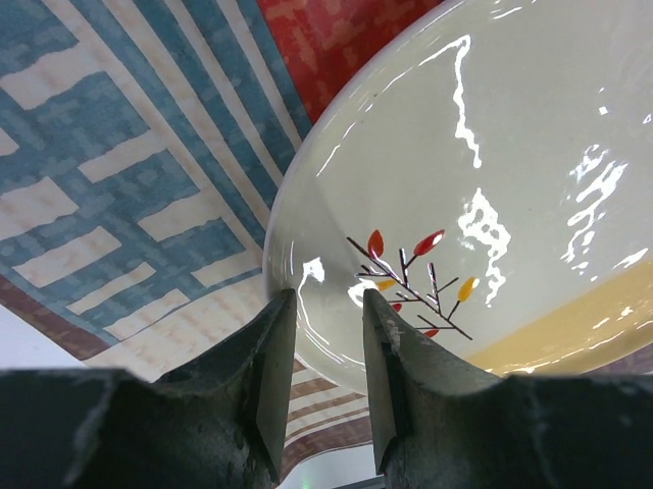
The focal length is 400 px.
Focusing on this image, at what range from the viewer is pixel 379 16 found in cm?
10.1

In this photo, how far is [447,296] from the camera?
0.171 metres

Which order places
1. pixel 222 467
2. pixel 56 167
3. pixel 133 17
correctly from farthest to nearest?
1. pixel 56 167
2. pixel 133 17
3. pixel 222 467

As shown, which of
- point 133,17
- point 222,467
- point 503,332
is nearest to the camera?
point 222,467

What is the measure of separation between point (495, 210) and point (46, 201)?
14.7 cm

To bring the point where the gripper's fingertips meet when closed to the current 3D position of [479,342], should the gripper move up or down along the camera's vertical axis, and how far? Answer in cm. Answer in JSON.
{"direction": "down", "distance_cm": 2.5}

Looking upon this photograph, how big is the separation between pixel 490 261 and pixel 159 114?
0.131m

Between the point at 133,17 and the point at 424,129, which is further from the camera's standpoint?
the point at 424,129

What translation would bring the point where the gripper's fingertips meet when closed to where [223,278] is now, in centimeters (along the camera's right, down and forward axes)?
(-4.2, -0.9, 0.6)

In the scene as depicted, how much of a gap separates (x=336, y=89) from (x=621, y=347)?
0.687ft

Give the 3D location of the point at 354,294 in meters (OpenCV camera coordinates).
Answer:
(0.007, 0.017, 0.161)

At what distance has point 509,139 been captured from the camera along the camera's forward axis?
12.7cm

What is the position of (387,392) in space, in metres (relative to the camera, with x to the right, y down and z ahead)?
(0.010, 0.028, 0.081)

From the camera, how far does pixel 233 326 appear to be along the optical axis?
0.577 feet

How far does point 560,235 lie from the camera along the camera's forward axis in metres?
0.162

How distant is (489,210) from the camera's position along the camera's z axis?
0.145 meters

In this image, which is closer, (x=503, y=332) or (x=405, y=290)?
(x=405, y=290)

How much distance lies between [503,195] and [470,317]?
66 millimetres

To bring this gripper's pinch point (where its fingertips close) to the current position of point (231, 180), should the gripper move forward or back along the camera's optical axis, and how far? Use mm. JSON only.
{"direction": "back", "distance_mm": 22}

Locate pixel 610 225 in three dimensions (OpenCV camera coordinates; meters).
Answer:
(0.113, -0.012, 0.164)

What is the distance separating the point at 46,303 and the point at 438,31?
0.154 meters

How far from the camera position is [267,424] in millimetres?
84

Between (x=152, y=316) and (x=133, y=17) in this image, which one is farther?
(x=152, y=316)

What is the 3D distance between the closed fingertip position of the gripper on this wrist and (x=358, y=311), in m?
0.023

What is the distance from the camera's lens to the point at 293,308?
0.134 metres

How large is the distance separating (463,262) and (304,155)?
0.262 feet

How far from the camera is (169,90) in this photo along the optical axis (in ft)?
0.340
